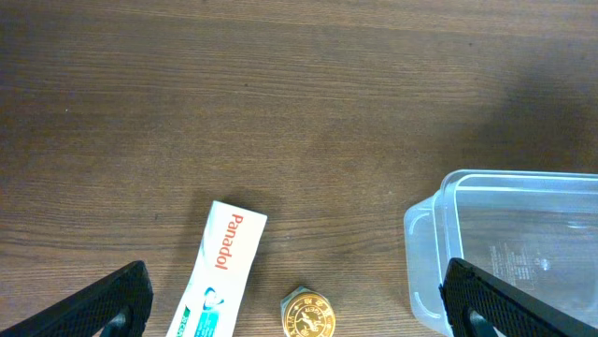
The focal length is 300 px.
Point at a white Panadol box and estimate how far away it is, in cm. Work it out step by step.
Position in the image: (204, 318)
Edge pixels: (194, 269), (245, 284)
Size in the image = sqrt((245 - 194)^2 + (284 - 269)^2) = 53 px
Actual size ≈ 4.4 cm
Depth = focal length * actual size / size in the image = 300 * 4.4 / 53 = 24.9 cm
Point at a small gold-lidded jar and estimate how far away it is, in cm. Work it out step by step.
Position in the image: (306, 309)
Edge pixels: (281, 311), (333, 311)
Size in the image = 333 - 281 = 52 px
Actual size ≈ 3.9 cm
Depth = focal length * actual size / size in the image = 300 * 3.9 / 52 = 22.5 cm
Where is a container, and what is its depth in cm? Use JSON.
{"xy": [509, 220], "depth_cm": 32.2}
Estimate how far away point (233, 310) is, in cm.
24.4
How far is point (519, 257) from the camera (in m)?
0.311
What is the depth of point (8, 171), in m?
0.287
